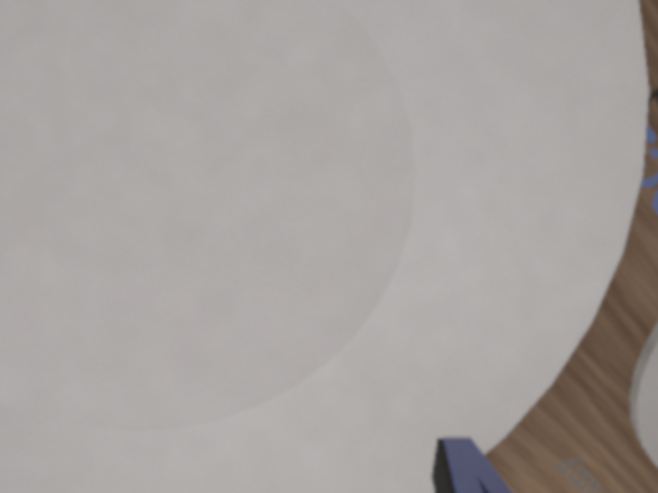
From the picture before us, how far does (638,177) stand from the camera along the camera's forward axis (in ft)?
0.660

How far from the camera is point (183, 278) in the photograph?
0.677 feet

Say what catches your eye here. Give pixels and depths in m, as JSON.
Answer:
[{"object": "plate", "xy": [102, 163], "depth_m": 0.189}]

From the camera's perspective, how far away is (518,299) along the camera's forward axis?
21.6 centimetres

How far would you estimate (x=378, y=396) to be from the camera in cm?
22.7

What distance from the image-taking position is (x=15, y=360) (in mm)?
208
